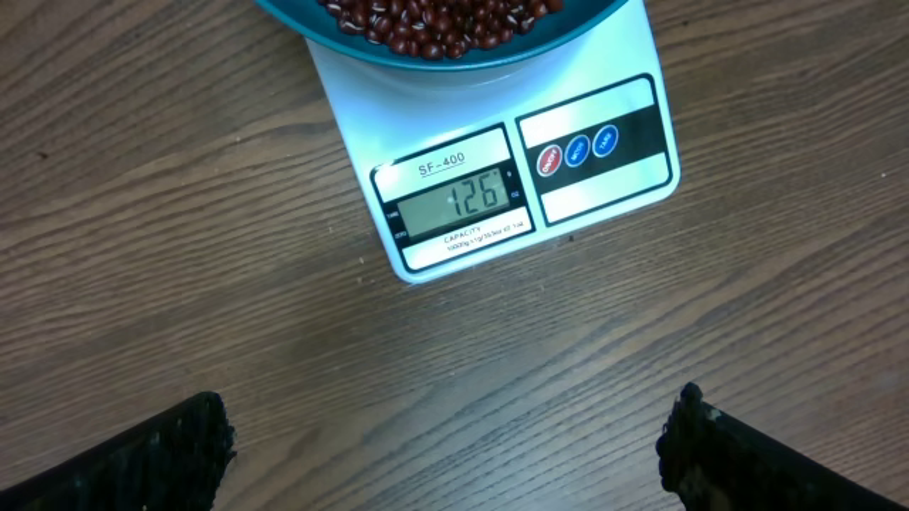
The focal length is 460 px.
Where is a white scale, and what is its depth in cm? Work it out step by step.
Position in the image: (509, 154)
Edge pixels: (354, 165), (662, 77)
Span in the image = sqrt((662 - 354)^2 + (165 - 77)^2) = 320 px
Actual span: about 15.3 cm
Distance = focal length * actual span / span in the image = 460 * 15.3 / 320 = 22.0 cm
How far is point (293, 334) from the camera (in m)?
0.25
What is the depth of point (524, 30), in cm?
18.3
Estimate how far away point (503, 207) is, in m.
0.23
